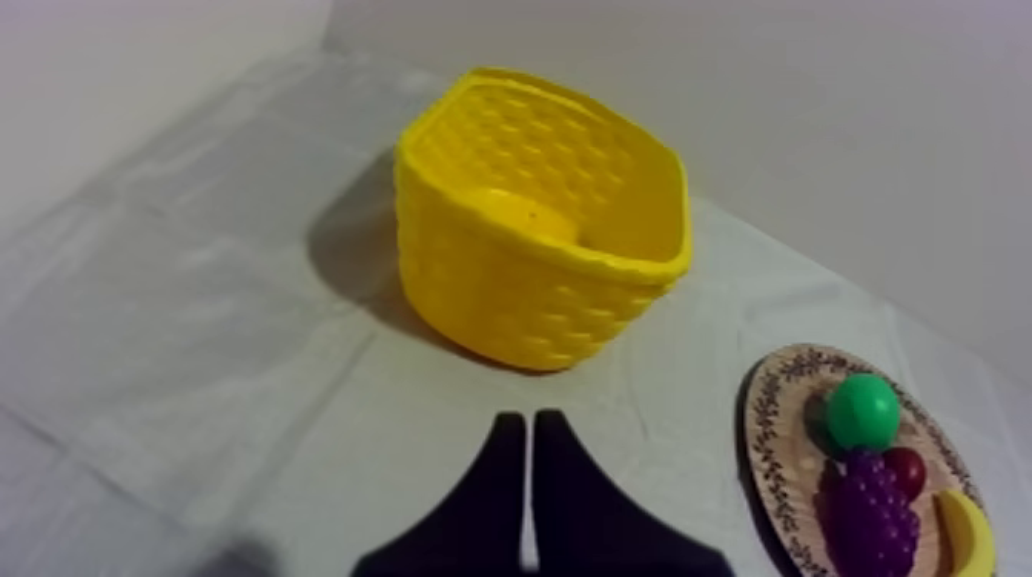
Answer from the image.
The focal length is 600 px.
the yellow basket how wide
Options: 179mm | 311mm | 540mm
179mm
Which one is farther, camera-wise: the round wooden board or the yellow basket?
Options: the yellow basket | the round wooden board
the round wooden board
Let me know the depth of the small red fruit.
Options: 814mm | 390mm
390mm
